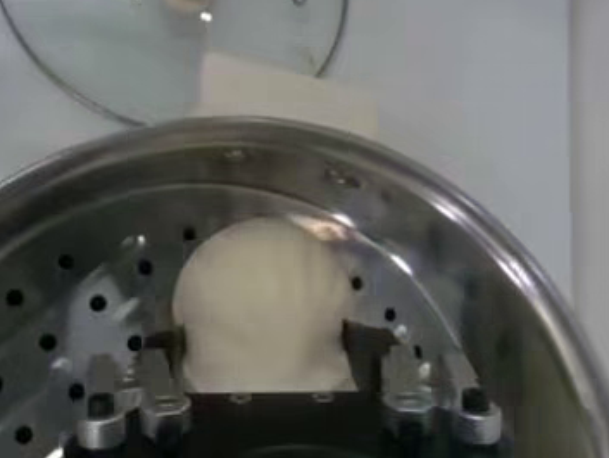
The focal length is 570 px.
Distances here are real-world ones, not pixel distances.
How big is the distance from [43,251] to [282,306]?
0.099m

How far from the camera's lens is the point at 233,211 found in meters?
0.256

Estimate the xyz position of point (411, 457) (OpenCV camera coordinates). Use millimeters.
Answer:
(27, 58, 150)

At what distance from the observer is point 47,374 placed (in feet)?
0.721

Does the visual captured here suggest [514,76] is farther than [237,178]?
Yes

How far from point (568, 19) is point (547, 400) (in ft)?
1.490

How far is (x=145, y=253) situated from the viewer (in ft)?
0.794

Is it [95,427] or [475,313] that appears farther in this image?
[475,313]

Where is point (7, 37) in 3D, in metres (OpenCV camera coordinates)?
(-0.209, -0.135, 0.374)

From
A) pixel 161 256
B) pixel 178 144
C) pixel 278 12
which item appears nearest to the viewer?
pixel 178 144

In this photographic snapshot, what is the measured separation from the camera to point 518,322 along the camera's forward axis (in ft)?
0.814

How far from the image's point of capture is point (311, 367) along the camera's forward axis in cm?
21.9

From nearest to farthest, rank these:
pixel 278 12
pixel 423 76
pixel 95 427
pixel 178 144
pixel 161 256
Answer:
pixel 95 427 → pixel 178 144 → pixel 161 256 → pixel 278 12 → pixel 423 76

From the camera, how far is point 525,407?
0.264m

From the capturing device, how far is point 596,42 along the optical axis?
1.854 ft

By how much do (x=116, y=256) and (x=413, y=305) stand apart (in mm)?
142

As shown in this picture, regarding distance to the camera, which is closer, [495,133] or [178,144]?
[178,144]

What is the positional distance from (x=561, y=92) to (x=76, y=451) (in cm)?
54.4

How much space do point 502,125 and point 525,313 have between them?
318 mm

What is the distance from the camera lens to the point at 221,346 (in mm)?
214

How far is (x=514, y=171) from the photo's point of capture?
0.519 metres

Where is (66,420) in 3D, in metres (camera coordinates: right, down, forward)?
(-0.095, 0.076, 0.220)
